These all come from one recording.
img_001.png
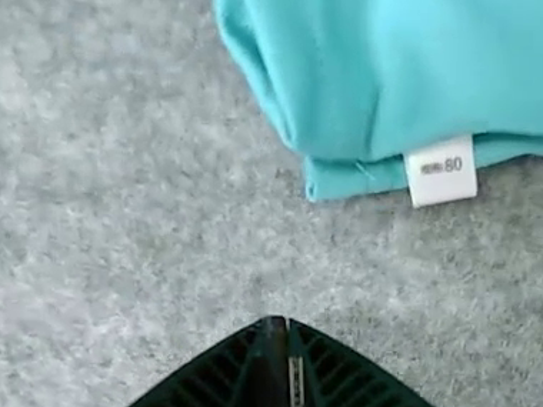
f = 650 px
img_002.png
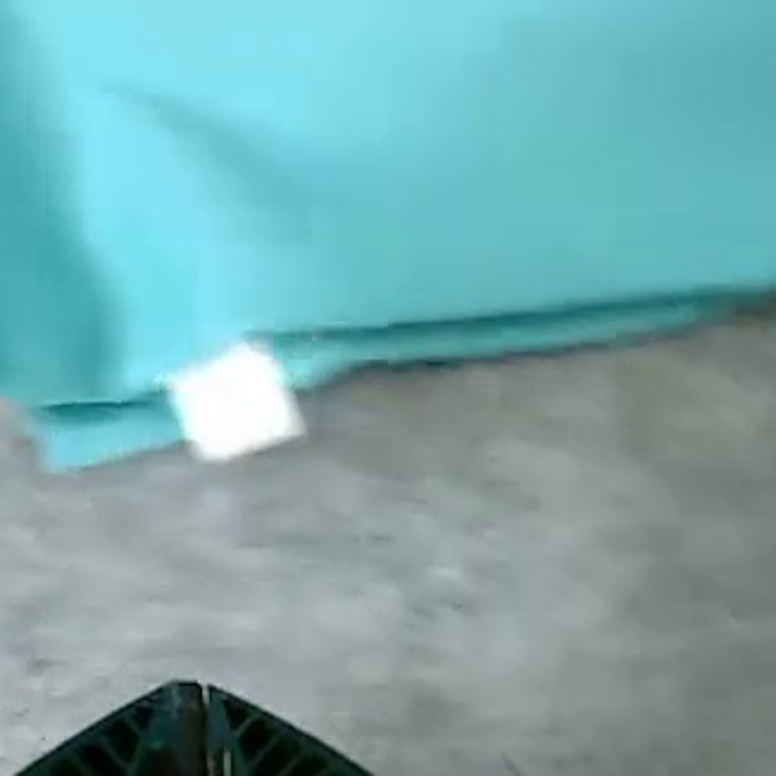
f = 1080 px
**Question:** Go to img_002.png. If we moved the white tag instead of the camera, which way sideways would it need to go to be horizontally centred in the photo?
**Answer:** right

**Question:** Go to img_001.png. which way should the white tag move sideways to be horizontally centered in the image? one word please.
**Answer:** left

